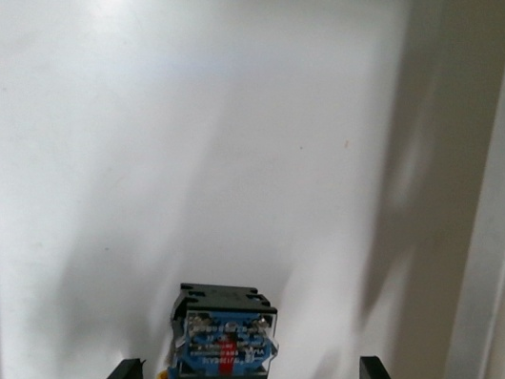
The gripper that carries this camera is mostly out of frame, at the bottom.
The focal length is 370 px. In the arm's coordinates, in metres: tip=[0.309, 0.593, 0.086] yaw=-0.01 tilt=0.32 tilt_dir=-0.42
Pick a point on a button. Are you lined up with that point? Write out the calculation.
Button: at (221, 358)
Going straight down, the gripper lands at: (251, 365)
Error right in the image: about -0.017 m
Error up in the image: about 0.024 m
Image right, in the arm's axes = (cos(yaw), sin(yaw)) = (cos(-0.01), sin(-0.01)) = (1.000, -0.010)
Image up, in the arm's axes = (-sin(yaw), cos(yaw)) = (0.010, 1.000)
Move = error right * image right + error up * image up = -0.017 * (1.000, -0.010) + 0.024 * (0.010, 1.000) = (-0.017, 0.024) m
New position = tip + move = (0.309, 0.593) + (-0.017, 0.024) = (0.292, 0.617) m
Distance to move = sqrt((-0.017)^2 + 0.024^2) = 0.029 m
Lined up (within 0.02 m)? 0.029 >= 0.02, so no
